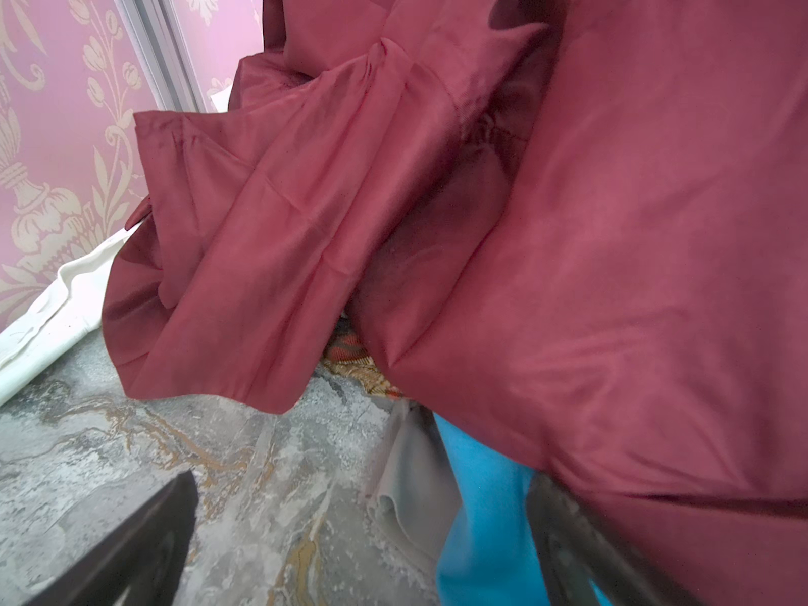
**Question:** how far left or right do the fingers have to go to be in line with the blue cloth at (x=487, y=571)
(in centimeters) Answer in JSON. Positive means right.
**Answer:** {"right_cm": 4.0}

